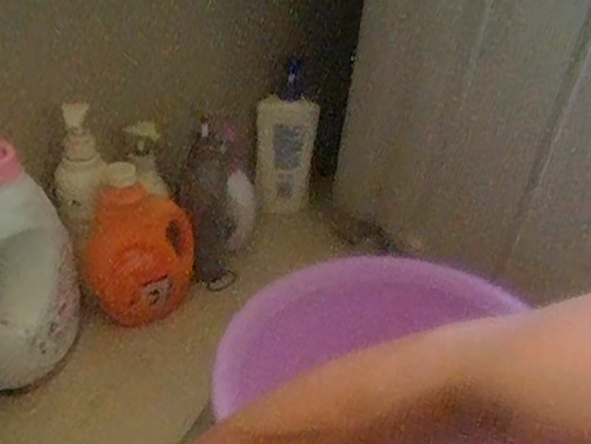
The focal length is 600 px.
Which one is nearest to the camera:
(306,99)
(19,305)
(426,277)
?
(19,305)

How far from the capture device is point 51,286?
69.6cm

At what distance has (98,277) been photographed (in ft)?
2.51

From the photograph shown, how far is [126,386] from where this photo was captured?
0.79m

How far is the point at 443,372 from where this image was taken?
0.28 meters

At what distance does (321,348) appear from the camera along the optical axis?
675mm

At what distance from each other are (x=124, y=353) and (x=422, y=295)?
394mm

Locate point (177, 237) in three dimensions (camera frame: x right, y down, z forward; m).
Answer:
(-0.161, 0.021, 0.814)

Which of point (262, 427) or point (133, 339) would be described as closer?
point (262, 427)

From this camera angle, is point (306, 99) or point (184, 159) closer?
point (184, 159)

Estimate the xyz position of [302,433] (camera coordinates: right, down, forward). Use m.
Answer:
(0.004, 0.111, 0.315)

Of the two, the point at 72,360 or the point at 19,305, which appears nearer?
the point at 19,305

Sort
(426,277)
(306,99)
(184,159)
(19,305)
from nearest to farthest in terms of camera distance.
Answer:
(19,305), (426,277), (184,159), (306,99)

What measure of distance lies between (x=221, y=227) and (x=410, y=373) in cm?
63.2

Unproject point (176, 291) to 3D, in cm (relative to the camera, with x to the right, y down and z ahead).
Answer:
(-16.2, 9.5, 81.7)

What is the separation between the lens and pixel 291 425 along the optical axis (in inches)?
12.53

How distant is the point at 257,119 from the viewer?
99.9cm

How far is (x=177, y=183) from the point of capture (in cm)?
86.0

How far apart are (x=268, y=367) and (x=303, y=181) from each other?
476 millimetres

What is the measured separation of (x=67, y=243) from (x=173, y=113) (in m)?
0.21

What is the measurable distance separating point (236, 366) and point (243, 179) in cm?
38.1

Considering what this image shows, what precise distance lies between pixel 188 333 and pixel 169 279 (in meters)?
0.08

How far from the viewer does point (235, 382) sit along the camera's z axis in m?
0.60
